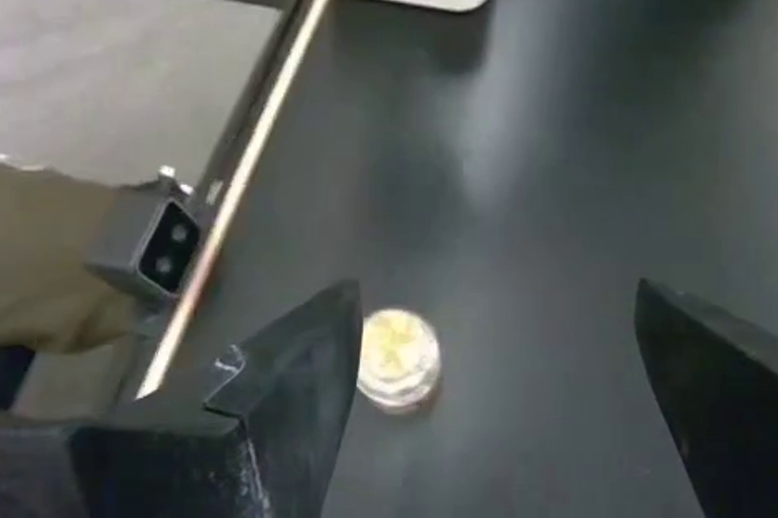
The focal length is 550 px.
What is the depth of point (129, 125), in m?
1.302
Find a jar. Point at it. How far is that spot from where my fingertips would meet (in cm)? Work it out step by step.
Where the fingertips would meet: pixel (510, 307), depth ≈ 10.9 cm
Jar: pixel (398, 355), depth ≈ 23.1 cm
Forward = object depth - fingertip depth = 23.1 - 10.9 = 12.2 cm
Right of the fingertips ≈ -3.6 cm
Down from the fingertips ≈ 4.1 cm
Distance = sqrt(forward^2 + right^2 + down^2) = sqrt(12.2^2 + (-3.6)^2 + 4.1^2) = 13.4 cm
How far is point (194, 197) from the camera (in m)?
0.325
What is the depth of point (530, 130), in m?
0.359
